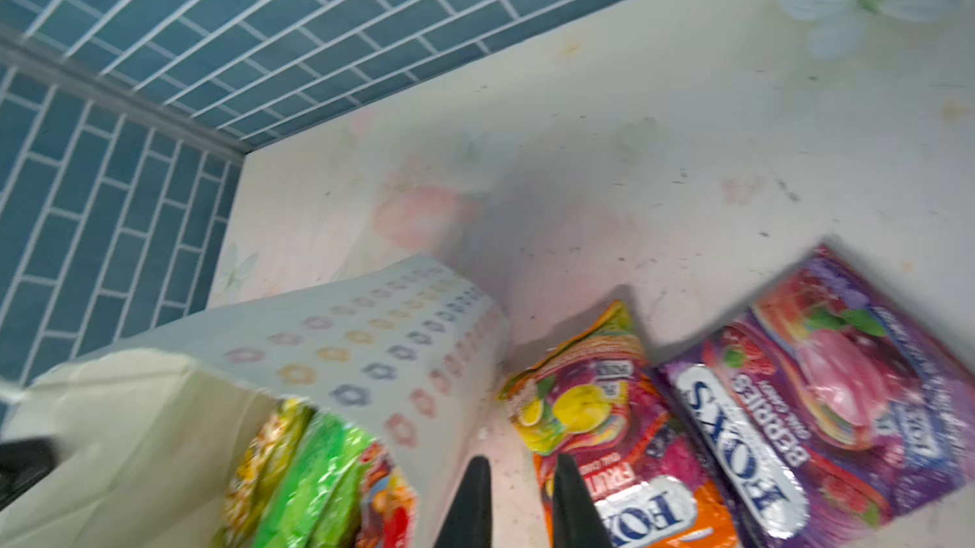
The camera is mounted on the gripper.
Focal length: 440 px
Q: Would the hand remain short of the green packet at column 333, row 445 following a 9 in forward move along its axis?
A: No.
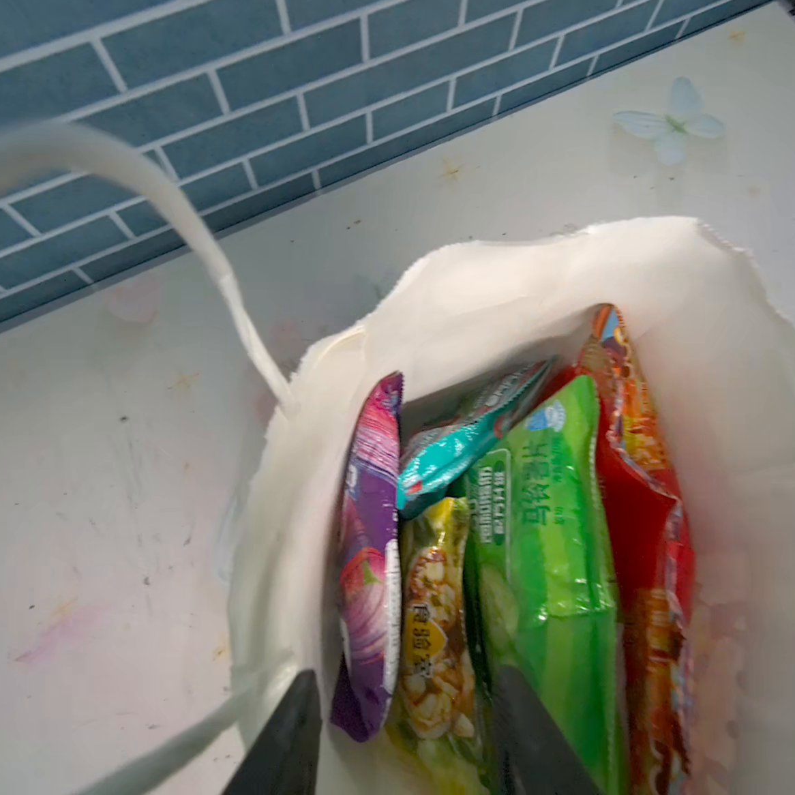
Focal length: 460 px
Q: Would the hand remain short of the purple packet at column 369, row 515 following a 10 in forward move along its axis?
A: No.
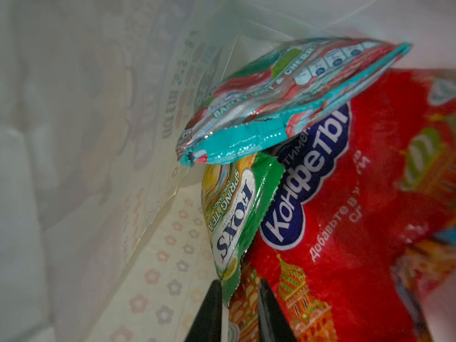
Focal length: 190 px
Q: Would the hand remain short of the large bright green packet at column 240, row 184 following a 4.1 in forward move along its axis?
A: No.
